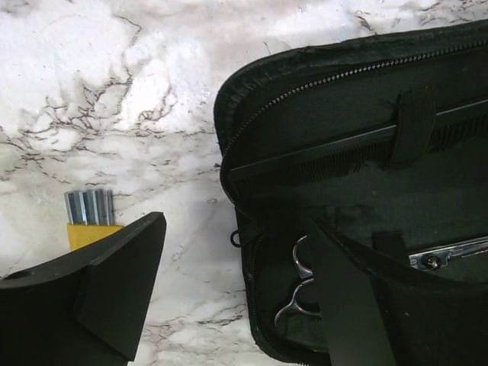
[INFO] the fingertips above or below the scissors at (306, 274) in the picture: above
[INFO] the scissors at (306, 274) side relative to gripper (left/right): right
